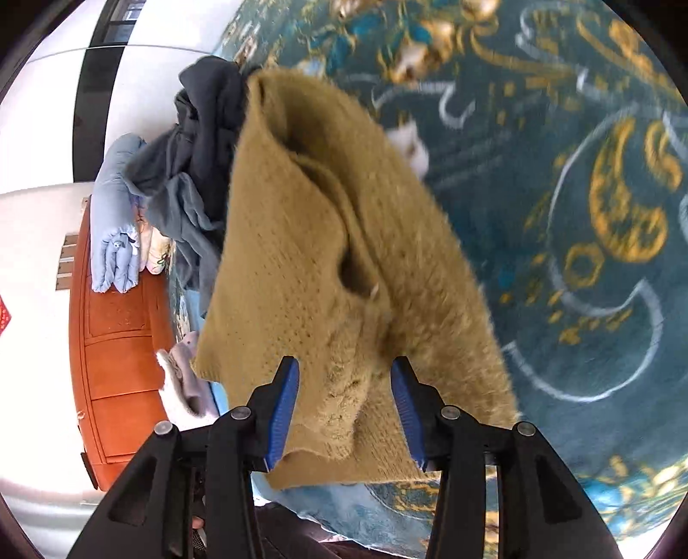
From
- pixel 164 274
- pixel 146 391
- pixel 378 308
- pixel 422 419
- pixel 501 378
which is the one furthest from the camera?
pixel 164 274

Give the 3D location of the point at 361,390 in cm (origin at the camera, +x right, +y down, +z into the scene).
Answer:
(1.0, 5.0, 13.7)

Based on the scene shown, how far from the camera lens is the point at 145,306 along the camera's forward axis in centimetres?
103.6

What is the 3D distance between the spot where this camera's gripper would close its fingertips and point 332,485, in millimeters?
191

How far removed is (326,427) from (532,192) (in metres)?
0.169

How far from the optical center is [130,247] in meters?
0.829

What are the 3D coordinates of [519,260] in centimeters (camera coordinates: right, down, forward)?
(7.6, -1.6, 9.5)

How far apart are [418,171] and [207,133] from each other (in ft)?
1.084

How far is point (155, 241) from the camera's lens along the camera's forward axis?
0.937m

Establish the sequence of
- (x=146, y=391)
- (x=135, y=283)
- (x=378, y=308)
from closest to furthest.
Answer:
(x=378, y=308)
(x=146, y=391)
(x=135, y=283)

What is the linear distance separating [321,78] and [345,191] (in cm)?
15.3

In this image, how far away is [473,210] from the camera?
10.9cm

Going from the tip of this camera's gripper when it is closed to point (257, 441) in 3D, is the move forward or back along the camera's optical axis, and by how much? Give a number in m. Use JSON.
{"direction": "back", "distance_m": 0.060}

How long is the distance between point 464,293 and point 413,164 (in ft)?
0.254

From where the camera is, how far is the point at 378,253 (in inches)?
4.97

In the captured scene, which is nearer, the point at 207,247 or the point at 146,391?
the point at 207,247

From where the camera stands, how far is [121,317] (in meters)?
0.929

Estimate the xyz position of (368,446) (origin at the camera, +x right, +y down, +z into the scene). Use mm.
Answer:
(16, 100, 157)

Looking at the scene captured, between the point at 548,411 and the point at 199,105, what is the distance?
19.26 inches

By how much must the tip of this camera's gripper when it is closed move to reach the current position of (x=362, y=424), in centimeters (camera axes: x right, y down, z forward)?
(1.1, 4.6, 2.8)

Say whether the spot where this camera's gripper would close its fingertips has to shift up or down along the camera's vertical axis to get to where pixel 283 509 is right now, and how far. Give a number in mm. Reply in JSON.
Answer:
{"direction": "down", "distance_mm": 362}

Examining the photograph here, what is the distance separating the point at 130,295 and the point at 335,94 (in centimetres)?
136.9

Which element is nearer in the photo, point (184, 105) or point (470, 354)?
point (470, 354)

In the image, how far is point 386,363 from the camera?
0.133m

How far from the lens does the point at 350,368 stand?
0.132 m

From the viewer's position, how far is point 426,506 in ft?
0.458

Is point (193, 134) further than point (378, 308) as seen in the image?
Yes
